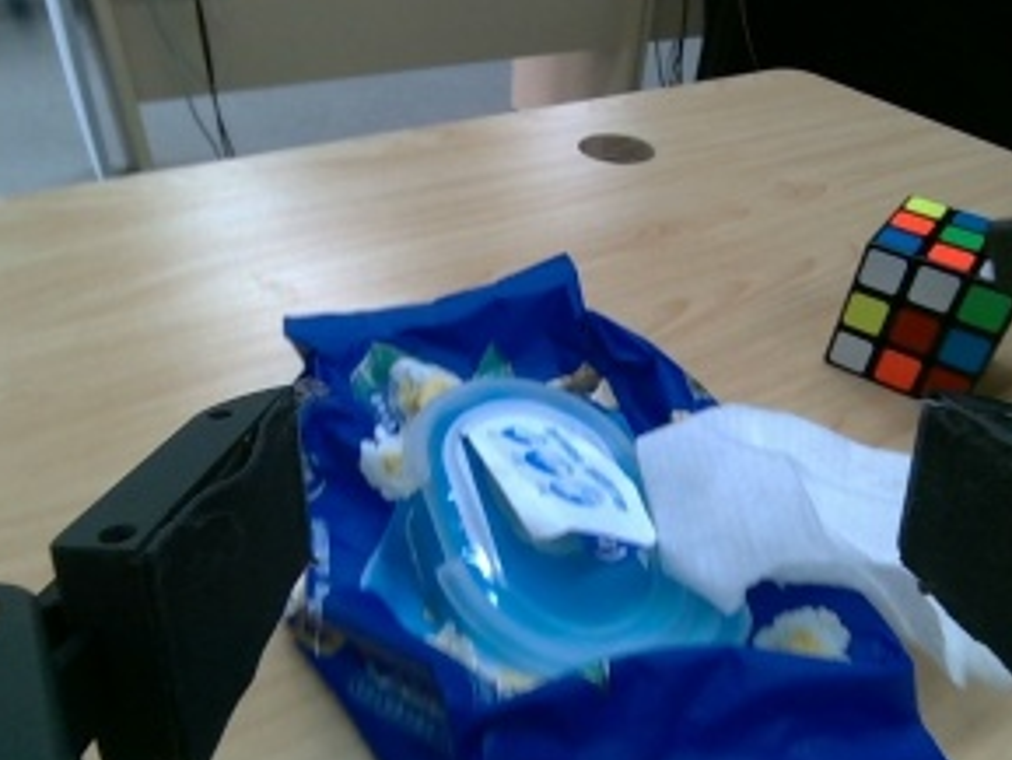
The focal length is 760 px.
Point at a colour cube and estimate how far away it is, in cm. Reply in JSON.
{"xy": [929, 309], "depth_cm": 28.2}
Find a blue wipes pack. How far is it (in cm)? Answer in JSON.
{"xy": [576, 705], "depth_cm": 15.2}
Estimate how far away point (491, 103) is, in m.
1.87
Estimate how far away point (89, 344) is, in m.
0.30
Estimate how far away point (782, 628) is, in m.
0.18
